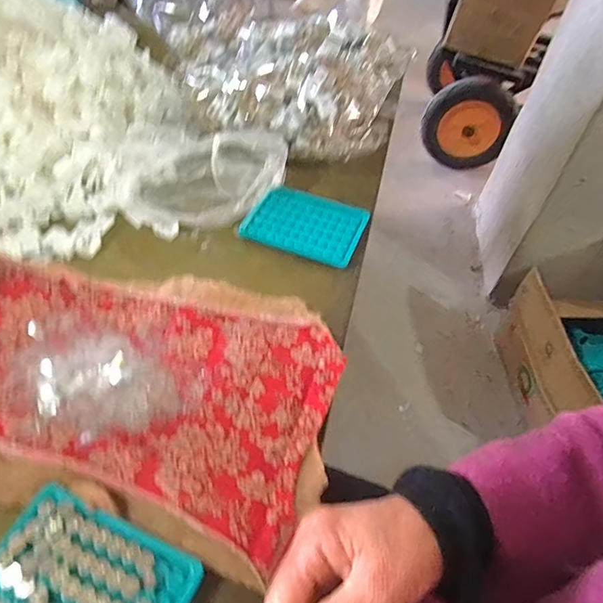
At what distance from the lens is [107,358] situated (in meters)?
0.409

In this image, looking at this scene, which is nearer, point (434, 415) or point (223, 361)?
point (223, 361)

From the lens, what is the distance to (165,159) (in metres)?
0.556

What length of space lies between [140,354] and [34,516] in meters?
0.145

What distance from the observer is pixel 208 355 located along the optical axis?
41.8 centimetres

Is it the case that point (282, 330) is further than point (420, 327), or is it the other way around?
point (420, 327)

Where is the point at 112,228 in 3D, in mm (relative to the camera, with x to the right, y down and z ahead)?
(-214, -83, 521)

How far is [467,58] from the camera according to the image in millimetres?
1514

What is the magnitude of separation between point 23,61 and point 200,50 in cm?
27.5

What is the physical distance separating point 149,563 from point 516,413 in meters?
1.044

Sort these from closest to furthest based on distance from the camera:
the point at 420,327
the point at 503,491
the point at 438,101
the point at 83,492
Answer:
the point at 503,491 < the point at 83,492 < the point at 420,327 < the point at 438,101

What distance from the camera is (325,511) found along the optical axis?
27.1 cm

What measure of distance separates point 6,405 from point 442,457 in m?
0.902

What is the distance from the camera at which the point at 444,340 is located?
4.231 ft

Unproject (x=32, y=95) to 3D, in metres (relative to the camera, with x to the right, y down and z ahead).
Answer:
(-0.318, -0.244, 0.543)

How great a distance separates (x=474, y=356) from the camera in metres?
1.263

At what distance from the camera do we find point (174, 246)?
0.513m

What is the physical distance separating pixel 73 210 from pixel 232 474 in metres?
0.362

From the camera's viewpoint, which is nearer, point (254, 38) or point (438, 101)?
point (254, 38)

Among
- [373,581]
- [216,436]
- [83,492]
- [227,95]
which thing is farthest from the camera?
[227,95]

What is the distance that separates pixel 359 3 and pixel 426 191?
114.6 cm

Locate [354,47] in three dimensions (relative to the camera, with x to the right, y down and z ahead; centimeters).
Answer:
(7.2, -35.0, 63.4)

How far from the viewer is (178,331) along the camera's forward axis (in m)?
0.428
